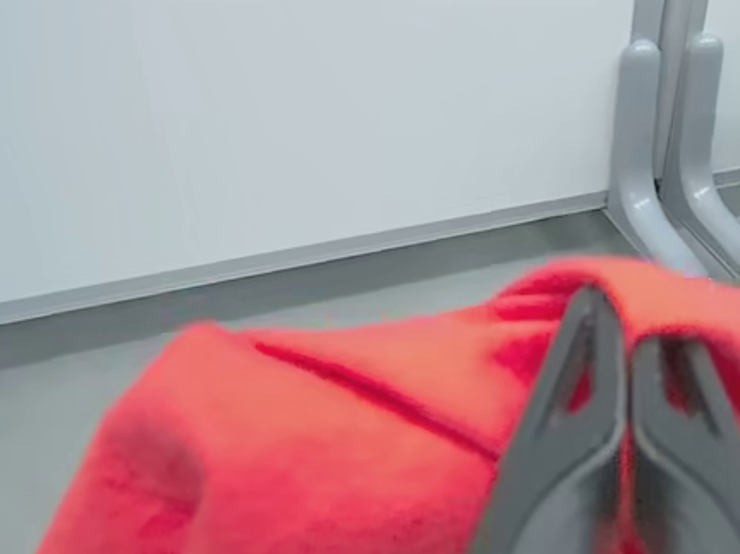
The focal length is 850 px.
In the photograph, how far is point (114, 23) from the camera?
0.632 m

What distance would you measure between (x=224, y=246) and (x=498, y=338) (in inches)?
26.32

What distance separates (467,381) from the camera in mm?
97

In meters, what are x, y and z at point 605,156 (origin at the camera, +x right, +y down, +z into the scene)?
(0.224, -0.117, 0.789)

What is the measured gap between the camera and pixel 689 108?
0.756m

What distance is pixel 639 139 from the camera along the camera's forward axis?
0.768m

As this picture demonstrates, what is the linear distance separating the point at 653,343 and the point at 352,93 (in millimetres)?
632

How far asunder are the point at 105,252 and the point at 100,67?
0.155m

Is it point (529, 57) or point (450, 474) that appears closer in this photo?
point (450, 474)

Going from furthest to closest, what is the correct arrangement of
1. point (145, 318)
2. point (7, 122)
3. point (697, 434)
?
1. point (145, 318)
2. point (7, 122)
3. point (697, 434)

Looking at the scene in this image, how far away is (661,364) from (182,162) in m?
0.650

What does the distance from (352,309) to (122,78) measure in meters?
0.276

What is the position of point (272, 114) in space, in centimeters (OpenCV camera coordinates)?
(-7.2, -12.7, 69.6)

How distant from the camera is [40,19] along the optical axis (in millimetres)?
623

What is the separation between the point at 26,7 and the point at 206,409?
1.938 feet

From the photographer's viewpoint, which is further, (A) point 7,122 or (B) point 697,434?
(A) point 7,122

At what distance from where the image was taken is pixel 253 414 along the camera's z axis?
9.3 centimetres

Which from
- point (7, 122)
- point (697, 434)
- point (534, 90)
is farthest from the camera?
point (534, 90)

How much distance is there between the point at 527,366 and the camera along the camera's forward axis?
0.328 feet

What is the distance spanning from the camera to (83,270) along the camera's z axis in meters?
0.743

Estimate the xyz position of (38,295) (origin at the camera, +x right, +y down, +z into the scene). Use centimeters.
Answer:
(-25.1, 1.4, 74.8)

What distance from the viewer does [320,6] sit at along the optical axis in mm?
653

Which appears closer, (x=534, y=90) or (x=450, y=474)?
(x=450, y=474)
